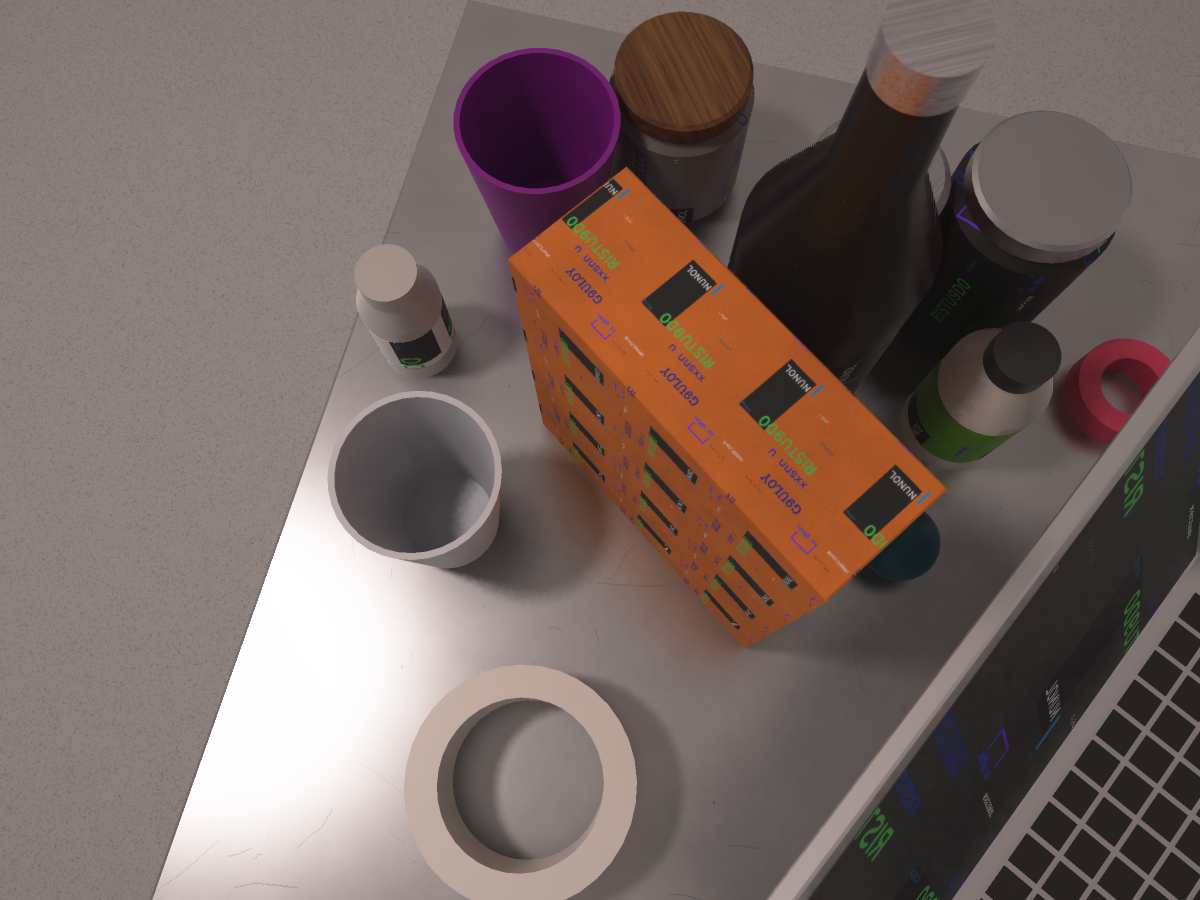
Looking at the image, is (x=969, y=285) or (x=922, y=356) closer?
(x=969, y=285)

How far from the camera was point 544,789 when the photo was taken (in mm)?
496

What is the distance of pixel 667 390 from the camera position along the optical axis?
0.340 meters

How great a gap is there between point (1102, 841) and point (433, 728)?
324mm

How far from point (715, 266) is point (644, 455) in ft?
0.268

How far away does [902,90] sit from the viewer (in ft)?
0.873

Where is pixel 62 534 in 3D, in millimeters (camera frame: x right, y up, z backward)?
(-722, -114, -1334)

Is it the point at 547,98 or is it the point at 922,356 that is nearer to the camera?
the point at 547,98

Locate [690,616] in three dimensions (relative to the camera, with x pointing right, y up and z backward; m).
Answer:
(0.047, -0.087, -0.519)

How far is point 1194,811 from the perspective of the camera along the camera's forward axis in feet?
1.574

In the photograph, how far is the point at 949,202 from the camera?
464mm

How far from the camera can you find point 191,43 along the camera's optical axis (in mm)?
1541

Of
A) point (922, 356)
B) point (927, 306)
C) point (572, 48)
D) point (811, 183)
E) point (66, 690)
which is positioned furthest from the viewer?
point (66, 690)

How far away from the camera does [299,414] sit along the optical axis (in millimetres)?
1377

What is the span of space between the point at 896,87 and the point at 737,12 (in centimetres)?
141.6

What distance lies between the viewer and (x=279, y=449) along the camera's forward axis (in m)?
1.363

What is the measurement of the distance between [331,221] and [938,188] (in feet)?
3.830
